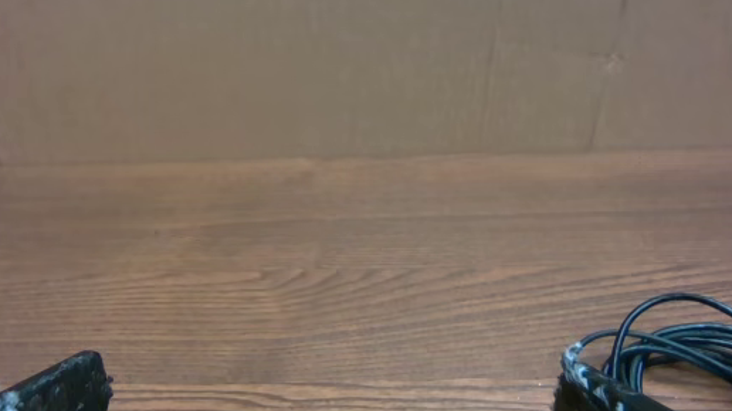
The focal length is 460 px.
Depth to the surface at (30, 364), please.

30.3 cm.

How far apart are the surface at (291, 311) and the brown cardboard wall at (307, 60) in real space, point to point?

33.4 cm.

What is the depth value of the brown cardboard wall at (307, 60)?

56.4 cm.

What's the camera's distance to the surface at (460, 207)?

49.9 cm.

